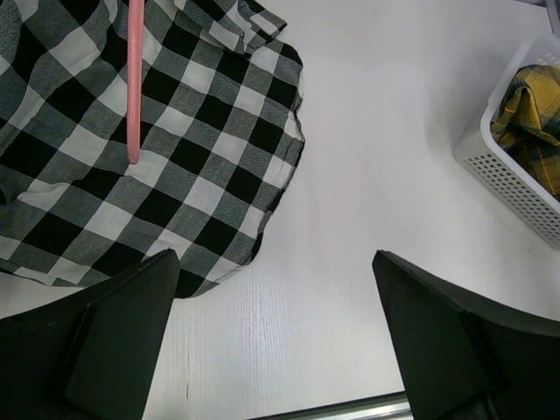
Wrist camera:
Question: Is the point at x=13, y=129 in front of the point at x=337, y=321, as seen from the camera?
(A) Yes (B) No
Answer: (A)

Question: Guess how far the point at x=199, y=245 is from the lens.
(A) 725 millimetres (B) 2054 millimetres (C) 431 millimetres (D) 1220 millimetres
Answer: (C)

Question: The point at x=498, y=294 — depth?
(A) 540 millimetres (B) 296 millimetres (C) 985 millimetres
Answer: (A)

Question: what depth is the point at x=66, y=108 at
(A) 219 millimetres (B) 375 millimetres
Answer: (B)

